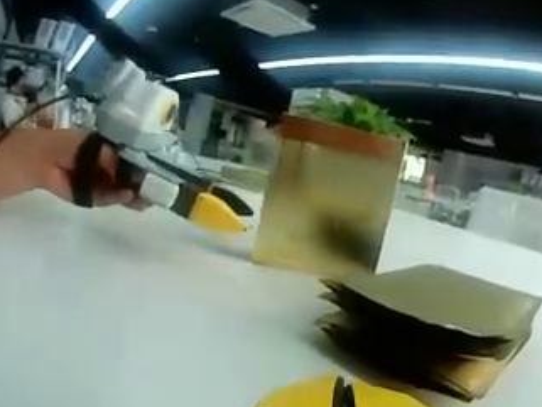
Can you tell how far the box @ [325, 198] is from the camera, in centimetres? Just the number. 34.2
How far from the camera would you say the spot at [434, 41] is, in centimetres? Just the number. 367.9
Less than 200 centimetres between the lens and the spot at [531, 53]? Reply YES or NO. NO
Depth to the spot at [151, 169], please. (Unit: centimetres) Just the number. 32.1
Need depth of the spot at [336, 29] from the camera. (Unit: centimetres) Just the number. 416.3
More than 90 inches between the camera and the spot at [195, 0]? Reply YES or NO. YES
